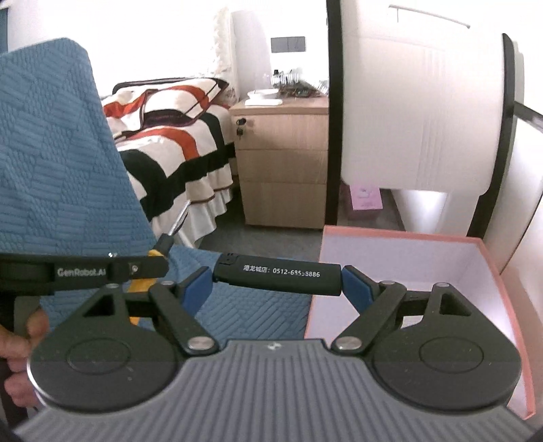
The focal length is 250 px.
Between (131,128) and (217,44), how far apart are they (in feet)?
1.93

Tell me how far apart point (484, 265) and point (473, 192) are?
0.13m

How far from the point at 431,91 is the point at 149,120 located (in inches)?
38.19

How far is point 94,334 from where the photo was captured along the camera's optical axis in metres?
0.05

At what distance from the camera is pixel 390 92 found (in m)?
0.32

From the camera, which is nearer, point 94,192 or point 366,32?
point 366,32

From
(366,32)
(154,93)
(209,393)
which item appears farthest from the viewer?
(154,93)

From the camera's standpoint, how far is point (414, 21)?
9.97 inches

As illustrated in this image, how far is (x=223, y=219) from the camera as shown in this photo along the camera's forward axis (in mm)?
1309

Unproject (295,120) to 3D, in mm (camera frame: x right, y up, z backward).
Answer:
(72, 336, -891)

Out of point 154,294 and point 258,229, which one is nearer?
point 154,294

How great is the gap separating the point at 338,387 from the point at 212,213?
97.5 centimetres

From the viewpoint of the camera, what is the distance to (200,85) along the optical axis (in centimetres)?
100.0

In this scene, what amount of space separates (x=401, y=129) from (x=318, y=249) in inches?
33.07

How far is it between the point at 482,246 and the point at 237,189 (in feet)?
3.69

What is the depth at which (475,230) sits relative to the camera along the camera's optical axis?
1.320ft

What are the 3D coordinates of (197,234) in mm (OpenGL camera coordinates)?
(-286, -83, -877)

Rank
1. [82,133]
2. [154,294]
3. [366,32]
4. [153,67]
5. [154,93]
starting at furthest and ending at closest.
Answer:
[153,67], [154,93], [82,133], [366,32], [154,294]

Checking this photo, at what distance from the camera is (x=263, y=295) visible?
44.6cm

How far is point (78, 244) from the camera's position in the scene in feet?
1.15

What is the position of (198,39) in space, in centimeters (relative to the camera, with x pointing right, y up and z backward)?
(-38.8, 85.9, -100.6)

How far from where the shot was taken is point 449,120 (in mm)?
315

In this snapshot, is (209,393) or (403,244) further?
(403,244)
